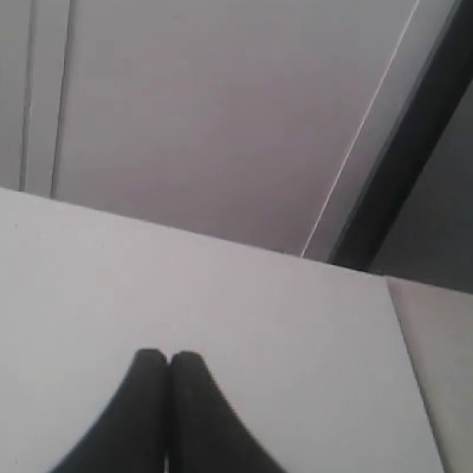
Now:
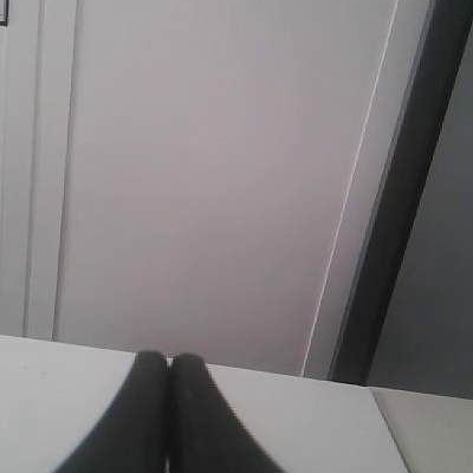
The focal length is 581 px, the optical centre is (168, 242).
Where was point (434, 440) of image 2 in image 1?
[446, 341]
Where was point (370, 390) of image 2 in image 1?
[386, 281]
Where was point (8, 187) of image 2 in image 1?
[4, 12]
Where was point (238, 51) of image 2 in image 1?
out of view
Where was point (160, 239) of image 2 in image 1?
[173, 90]
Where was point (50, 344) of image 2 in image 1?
[44, 204]
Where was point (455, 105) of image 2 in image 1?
out of view
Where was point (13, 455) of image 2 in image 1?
out of view
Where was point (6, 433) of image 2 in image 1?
out of view
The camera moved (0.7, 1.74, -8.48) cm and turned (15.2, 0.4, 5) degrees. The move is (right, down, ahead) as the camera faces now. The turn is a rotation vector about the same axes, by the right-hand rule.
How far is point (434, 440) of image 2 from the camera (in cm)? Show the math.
In image 1: (446, 341)
Lens distortion: small
Without the rotation = (446, 341) rotated by (-15.2, -0.4, -5) degrees = (478, 483)
Shift in x = 478 - 434 = 44 px
Pixels from centre = 478 - 168 = 310 px
Depth = (focal length * move right - pixels from centre * move ahead) / shift = (581 * 0.7 - 310 * (-8.48)) / 44 = (406.7 - (-2628.8)) / 44 = 3035.5 / 44 = 69.0 cm
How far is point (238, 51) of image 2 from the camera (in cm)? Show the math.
In image 1: out of view, so can't triangulate
Estimated depth ~ 104.5 cm
